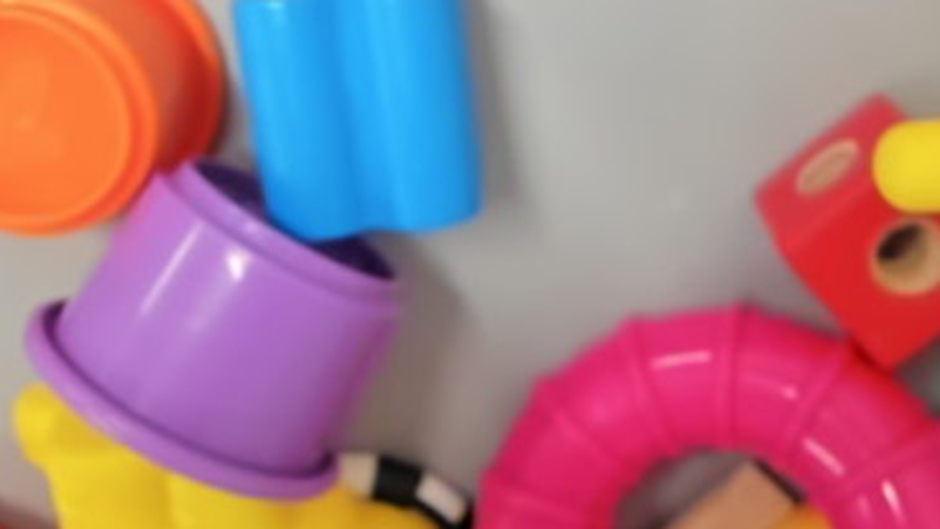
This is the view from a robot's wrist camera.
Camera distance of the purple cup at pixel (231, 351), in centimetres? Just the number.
20.7
